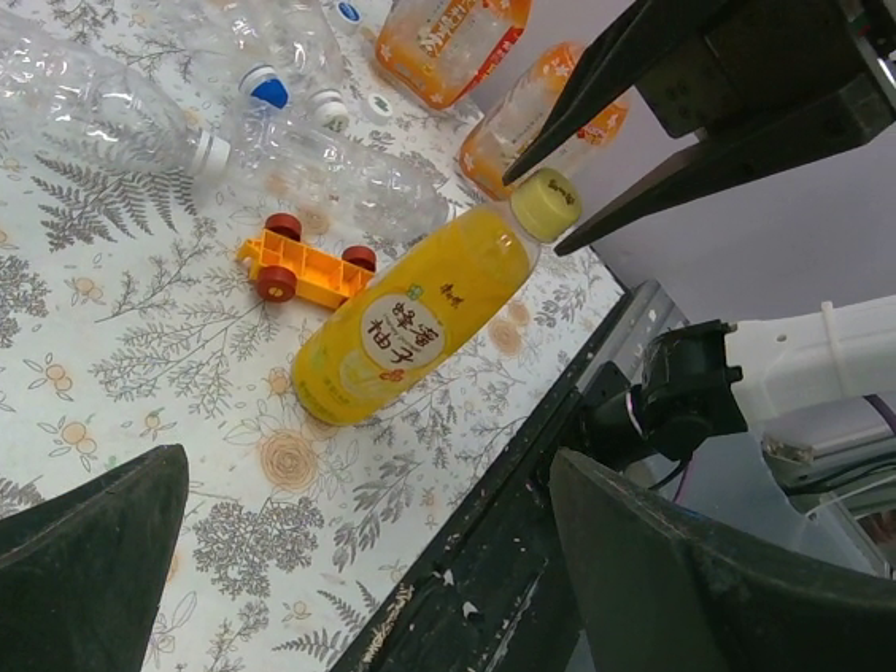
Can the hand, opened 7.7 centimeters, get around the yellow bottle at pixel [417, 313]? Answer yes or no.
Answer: Yes.
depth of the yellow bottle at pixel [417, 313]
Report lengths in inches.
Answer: It's 12.9 inches away.
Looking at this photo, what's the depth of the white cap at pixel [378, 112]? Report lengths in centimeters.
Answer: 59.4 centimeters or so.
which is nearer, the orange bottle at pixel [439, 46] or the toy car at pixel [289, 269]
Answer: Should be the toy car.
